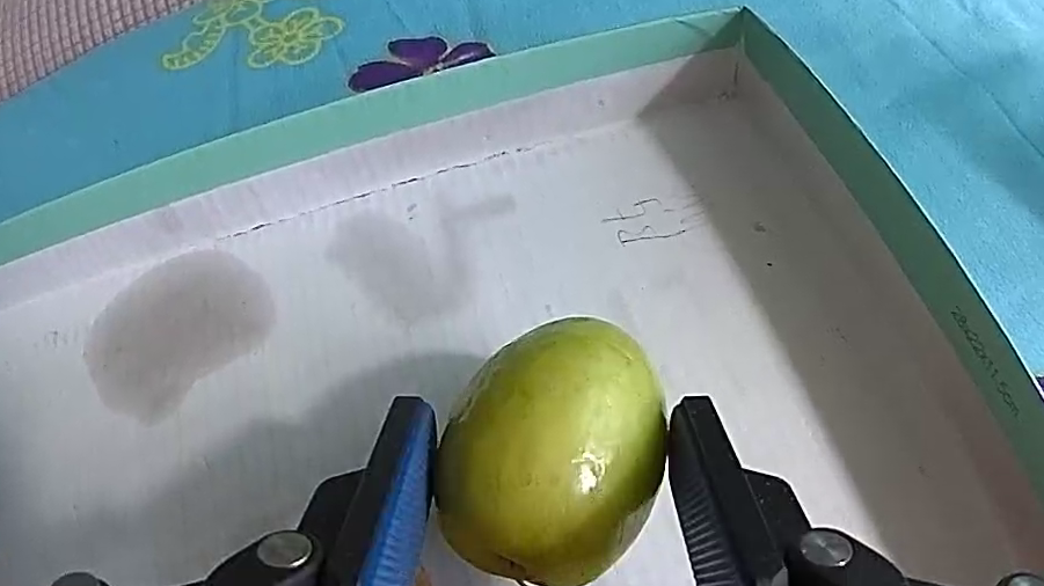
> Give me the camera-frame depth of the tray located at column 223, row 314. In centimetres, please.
Roughly 17 centimetres.
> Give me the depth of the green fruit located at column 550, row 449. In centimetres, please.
Roughly 10 centimetres.
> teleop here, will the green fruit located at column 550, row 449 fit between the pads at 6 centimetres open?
Yes.
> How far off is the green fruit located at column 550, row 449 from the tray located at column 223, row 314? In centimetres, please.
Roughly 11 centimetres.
